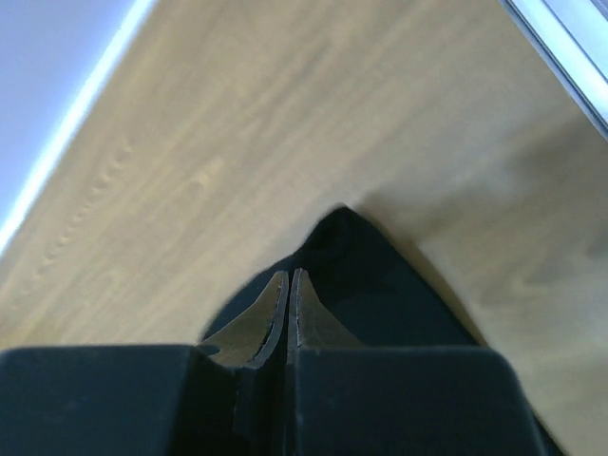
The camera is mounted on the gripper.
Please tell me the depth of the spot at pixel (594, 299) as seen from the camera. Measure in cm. 15.7
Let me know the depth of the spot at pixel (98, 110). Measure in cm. 33.4
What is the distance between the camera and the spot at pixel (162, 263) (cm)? 30.9
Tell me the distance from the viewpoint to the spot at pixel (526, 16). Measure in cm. 15.9
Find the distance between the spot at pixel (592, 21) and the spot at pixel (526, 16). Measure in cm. 2.4
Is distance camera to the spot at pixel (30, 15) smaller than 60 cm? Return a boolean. true
